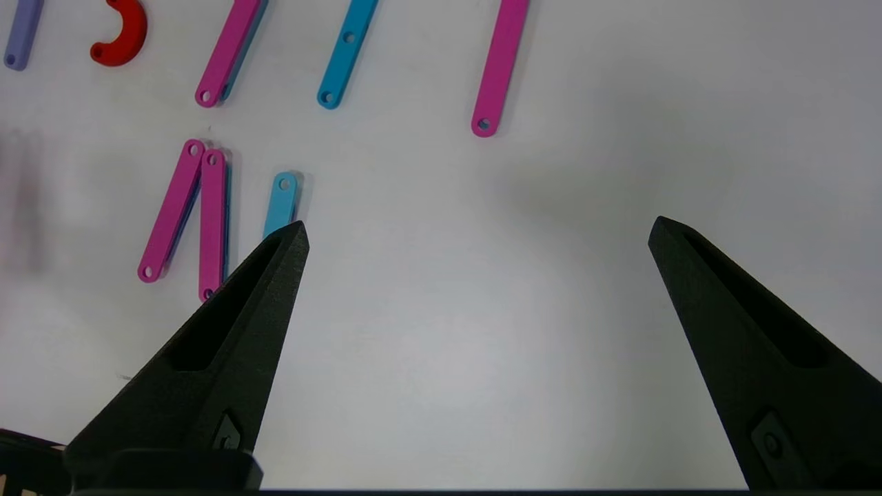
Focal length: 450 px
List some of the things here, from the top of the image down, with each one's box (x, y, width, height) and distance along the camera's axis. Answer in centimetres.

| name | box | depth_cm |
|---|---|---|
| red curved plastic piece | [90, 0, 57, 67] | 39.0 |
| blue plastic strip | [317, 0, 61, 110] | 35.2 |
| magenta plastic strip | [471, 0, 58, 137] | 32.9 |
| magenta plastic strip | [195, 0, 66, 107] | 36.8 |
| magenta plastic strip | [138, 139, 67, 144] | 37.5 |
| magenta plastic strip | [199, 149, 28, 152] | 37.0 |
| blue plastic strip | [263, 172, 35, 66] | 35.9 |

